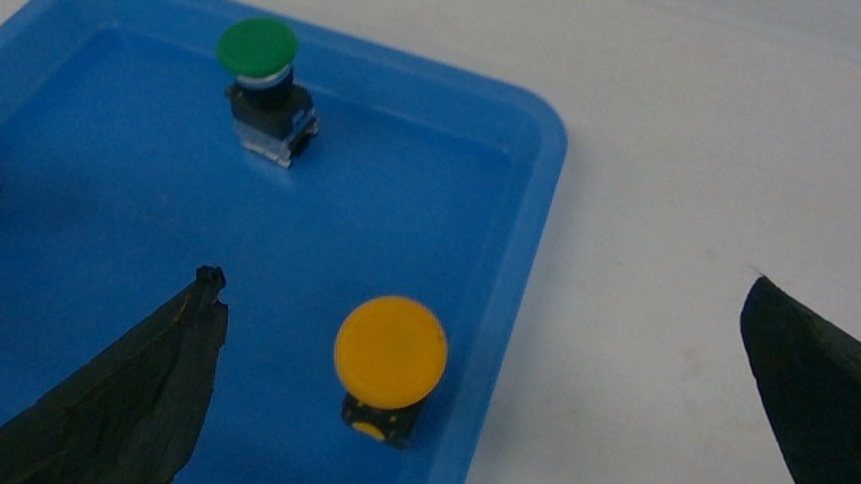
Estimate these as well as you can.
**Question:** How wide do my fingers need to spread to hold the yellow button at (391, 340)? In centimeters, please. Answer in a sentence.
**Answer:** For the yellow button at (391, 340), the width is 3.9 centimeters.

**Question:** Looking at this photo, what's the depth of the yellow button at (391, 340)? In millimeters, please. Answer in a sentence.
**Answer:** The range from the camera to the yellow button at (391, 340) is 223 millimeters.

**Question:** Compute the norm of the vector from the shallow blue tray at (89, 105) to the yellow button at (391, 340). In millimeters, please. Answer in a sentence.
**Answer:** The yellow button at (391, 340) lies at a distance from the shallow blue tray at (89, 105) of about 259 millimeters.

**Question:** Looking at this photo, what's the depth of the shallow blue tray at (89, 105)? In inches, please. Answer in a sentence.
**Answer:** The shallow blue tray at (89, 105) sits 14.8 inches from the camera.

